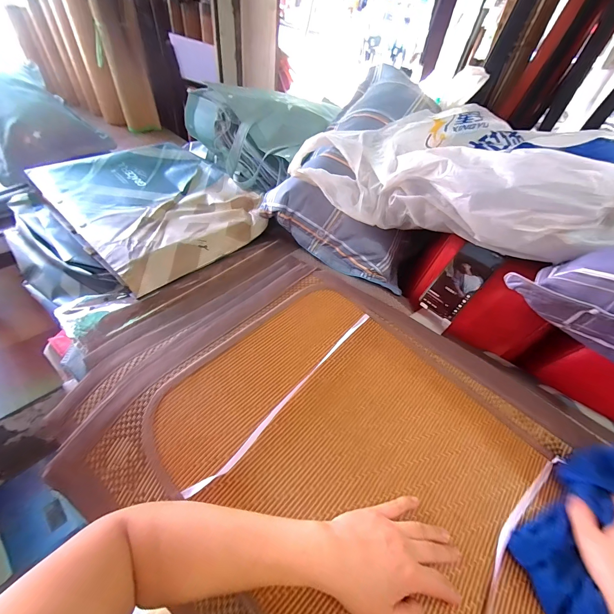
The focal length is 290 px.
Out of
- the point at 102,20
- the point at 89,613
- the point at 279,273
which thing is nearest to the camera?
the point at 89,613

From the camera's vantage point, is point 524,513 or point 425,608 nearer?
point 425,608

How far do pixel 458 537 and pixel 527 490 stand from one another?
0.125 metres

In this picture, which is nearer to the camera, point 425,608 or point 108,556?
point 108,556

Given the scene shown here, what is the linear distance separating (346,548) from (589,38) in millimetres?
1137

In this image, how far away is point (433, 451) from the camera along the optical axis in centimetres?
39.6

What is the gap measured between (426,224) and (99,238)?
63.7 centimetres

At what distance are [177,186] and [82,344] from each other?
0.520m

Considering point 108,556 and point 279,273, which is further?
point 279,273

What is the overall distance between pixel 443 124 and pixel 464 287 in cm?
35.5

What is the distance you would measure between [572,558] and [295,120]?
0.982 metres

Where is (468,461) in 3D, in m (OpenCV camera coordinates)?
(0.219, 0.210, 0.395)

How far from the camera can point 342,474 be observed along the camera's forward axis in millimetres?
361

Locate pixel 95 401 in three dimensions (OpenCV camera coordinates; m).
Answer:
(-0.295, 0.131, 0.405)

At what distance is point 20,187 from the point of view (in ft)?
3.596

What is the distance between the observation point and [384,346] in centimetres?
49.1

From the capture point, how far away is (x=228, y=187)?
0.783m

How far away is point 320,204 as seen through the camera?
24.73 inches

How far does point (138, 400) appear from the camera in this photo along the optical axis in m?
0.388

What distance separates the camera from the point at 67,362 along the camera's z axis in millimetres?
454

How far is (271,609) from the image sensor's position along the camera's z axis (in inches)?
11.39

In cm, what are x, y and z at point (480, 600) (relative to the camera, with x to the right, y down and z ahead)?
(18.3, 31.0, 30.6)

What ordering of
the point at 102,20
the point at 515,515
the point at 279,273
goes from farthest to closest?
the point at 102,20 > the point at 279,273 > the point at 515,515
